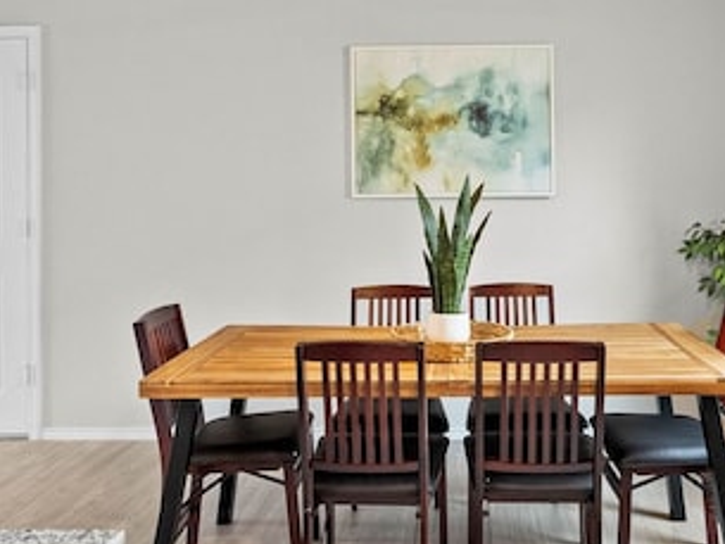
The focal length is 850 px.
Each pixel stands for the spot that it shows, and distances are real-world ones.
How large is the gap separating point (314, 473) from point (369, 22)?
2609 mm

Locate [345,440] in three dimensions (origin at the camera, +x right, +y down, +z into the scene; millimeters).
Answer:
(-41, 493, 2618)

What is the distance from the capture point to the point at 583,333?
3256mm

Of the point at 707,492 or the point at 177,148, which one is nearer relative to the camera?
the point at 707,492

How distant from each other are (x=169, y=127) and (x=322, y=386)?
2467mm

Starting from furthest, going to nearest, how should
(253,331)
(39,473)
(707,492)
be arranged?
1. (39,473)
2. (253,331)
3. (707,492)

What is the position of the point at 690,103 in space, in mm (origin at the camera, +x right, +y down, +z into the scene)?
(1724, -883, 4279)

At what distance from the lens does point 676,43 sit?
4258 mm

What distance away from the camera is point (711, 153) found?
429 centimetres

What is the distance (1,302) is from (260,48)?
1909 mm

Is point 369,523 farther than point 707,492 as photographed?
Yes

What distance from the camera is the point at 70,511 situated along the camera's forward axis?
3.80 metres

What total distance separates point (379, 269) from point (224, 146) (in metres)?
1.04

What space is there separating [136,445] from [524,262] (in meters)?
2.22

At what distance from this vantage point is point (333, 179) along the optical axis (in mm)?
4515

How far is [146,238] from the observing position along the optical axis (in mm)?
4662

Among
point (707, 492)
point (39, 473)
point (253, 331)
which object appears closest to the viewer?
point (707, 492)

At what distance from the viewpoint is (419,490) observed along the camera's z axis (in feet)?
8.43

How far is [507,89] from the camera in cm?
434

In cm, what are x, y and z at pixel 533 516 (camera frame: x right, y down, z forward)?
(71, 99, 355)

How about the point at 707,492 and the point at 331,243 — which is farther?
the point at 331,243

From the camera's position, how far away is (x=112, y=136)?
463 cm

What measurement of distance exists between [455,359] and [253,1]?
2520 mm
